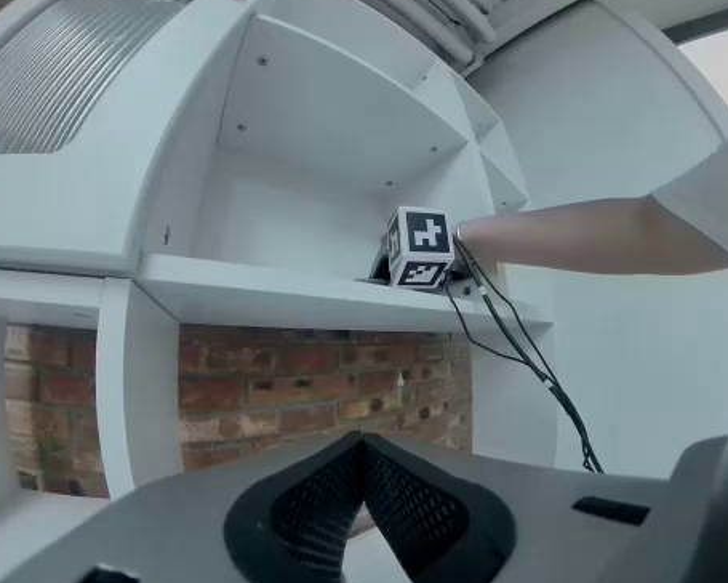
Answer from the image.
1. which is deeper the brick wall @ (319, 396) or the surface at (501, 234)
The brick wall @ (319, 396).
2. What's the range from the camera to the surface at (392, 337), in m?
~0.611 m.
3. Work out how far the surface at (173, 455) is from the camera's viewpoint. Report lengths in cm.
~18.2 cm.
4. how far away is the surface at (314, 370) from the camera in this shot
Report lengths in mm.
~472 mm.
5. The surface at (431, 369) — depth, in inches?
~26.6 in.
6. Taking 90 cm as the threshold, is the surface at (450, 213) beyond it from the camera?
No.
